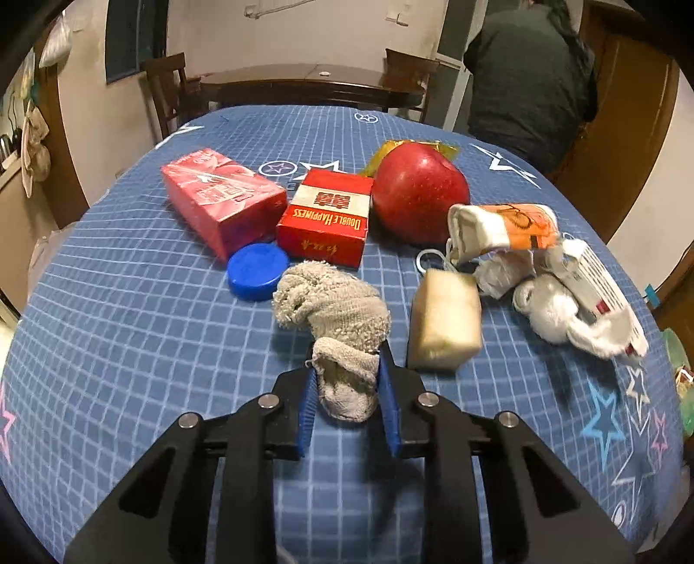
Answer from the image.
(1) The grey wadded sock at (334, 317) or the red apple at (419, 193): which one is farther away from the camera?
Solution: red apple
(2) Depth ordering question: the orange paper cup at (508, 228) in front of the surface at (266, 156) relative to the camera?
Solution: yes
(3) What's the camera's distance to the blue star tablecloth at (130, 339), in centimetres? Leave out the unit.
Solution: 11.6
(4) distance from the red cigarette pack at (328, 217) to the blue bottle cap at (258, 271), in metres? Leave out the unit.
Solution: 0.056
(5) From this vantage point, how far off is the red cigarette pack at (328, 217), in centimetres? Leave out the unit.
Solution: 16.8
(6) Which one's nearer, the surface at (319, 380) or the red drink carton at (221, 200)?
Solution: surface at (319, 380)
